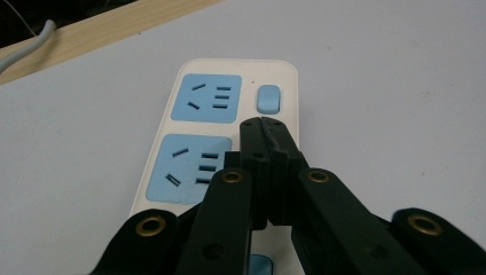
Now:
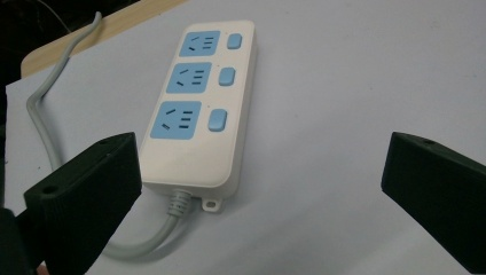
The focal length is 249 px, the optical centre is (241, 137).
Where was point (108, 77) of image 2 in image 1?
[49, 131]
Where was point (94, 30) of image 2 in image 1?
[41, 46]
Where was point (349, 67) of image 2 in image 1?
[444, 147]
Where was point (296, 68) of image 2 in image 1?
[359, 142]
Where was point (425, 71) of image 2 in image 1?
out of view
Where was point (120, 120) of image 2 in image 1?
[60, 222]
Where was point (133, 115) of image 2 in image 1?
[84, 211]
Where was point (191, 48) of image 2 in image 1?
[194, 105]
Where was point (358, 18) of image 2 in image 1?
[435, 66]
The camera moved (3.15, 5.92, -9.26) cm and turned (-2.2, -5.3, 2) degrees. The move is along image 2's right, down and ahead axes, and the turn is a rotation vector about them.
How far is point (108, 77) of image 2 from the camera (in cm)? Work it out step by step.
Same point in image 1: (49, 131)
Lens distortion: small
With the camera's turn undone = (49, 131) rotated by (2.2, 5.3, -2) degrees = (83, 128)
Disparity in y = 128 − 77 = 51 px
Pixels from centre = 128 − 137 = -9 px
Depth = (focal length × move down − pixels from centre × move ahead) / disparity = (249 × 5.92 − (-9) × (-9.26)) / 51 = (1474.08 − 83.34) / 51 = 1390.74 / 51 = 27.3 cm
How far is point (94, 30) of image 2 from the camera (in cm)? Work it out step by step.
Same point in image 1: (41, 46)
Lens distortion: small
With the camera's turn undone = (41, 46) rotated by (2.2, 5.3, -2) degrees = (71, 48)
Disparity in x = 71 − 94 = -23 px
Pixels from centre = 71 − 241 = -170 px
Depth = (focal length × move right − pixels from centre × move ahead) / disparity = (249 × 3.15 − (-170) × (-9.26)) / (-23) = (784.35 − 1574.2) / (-23) = -789.85 / (-23) = 34.3 cm
